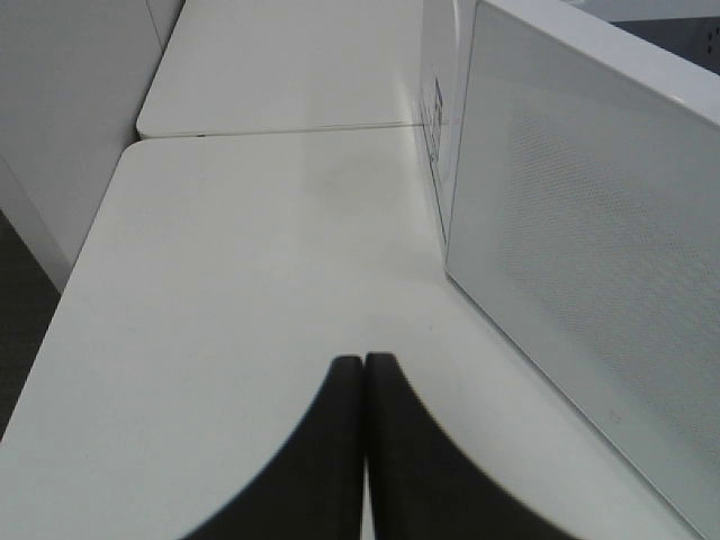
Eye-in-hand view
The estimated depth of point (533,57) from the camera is 29.5cm.
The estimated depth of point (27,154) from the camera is 46.8cm.
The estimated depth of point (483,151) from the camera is 37.3cm.
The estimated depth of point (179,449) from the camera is 40.6cm.
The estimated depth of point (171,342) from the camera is 46.9cm.
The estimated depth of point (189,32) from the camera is 83.8cm.
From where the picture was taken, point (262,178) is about 60.8cm away.
